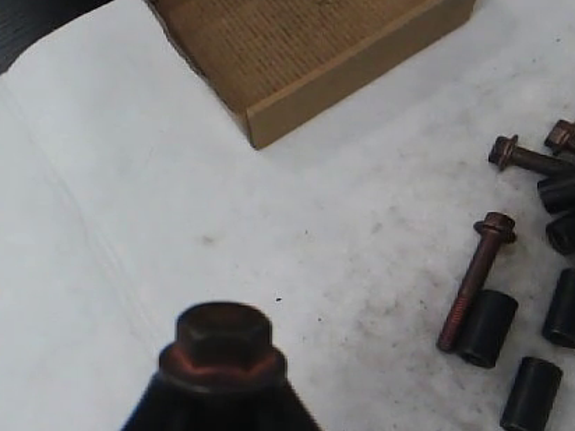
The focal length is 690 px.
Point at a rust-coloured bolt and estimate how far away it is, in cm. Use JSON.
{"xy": [494, 230], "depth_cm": 34.1}
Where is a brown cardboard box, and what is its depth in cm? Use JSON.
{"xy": [290, 11], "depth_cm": 43.7}
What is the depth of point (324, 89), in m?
0.385
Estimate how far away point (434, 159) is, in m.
0.378
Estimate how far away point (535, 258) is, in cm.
34.5
